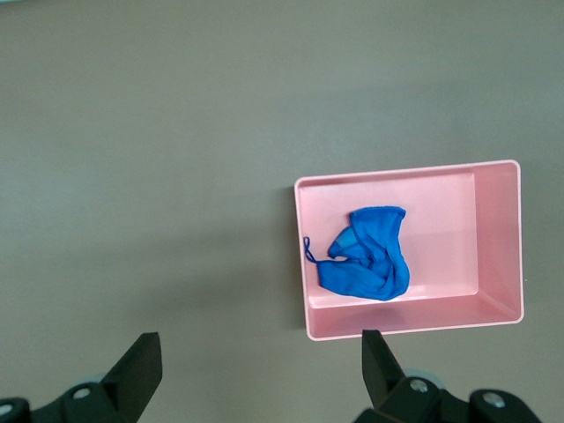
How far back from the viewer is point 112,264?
59.8 centimetres

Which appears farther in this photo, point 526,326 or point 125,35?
point 526,326

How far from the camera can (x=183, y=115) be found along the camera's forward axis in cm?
57.3

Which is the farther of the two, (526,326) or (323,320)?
(526,326)

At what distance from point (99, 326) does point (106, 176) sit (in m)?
0.269

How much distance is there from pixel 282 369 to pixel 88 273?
38.6cm

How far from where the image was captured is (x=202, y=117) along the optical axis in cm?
57.3

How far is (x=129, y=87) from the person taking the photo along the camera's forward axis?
22.40 inches

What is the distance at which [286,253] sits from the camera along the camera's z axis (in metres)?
0.594

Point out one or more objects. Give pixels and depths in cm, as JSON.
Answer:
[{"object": "trash", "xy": [369, 256], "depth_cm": 57.8}, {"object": "pink bin", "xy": [405, 322], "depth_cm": 52.8}]

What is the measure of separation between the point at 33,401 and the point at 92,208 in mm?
379

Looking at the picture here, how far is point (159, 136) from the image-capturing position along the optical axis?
0.576 meters

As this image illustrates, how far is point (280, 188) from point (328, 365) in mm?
330

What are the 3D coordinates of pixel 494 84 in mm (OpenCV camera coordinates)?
(352, -215, 565)

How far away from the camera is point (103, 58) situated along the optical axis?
1.853 feet

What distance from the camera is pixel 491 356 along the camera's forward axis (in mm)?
609

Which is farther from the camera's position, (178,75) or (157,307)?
(157,307)

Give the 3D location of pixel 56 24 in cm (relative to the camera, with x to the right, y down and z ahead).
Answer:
(-37.6, -31.3, 56.0)
